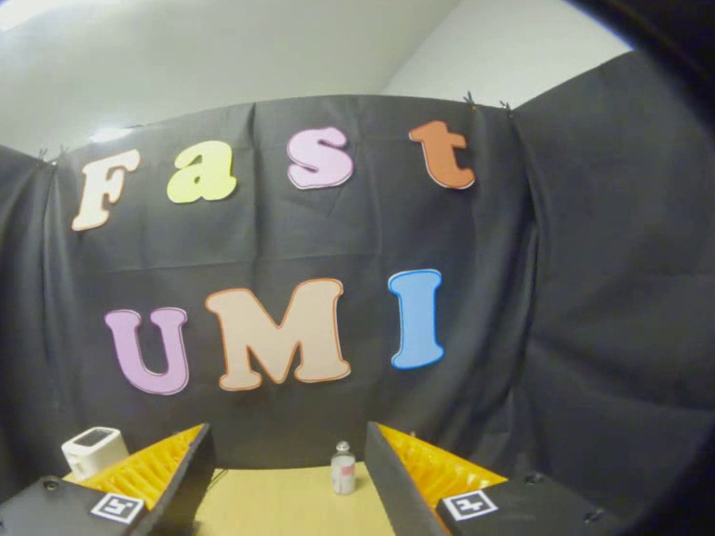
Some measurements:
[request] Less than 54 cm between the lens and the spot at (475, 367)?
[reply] No
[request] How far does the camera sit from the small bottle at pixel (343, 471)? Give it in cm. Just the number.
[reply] 60.5
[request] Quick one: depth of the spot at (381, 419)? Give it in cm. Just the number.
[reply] 81.2
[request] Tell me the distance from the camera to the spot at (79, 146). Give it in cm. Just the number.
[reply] 71.2
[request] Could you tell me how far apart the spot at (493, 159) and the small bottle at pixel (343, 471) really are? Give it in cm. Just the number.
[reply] 115.9
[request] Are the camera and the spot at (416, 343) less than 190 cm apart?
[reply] Yes
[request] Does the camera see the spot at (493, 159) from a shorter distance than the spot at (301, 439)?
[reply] No
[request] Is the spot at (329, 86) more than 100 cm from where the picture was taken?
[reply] Yes
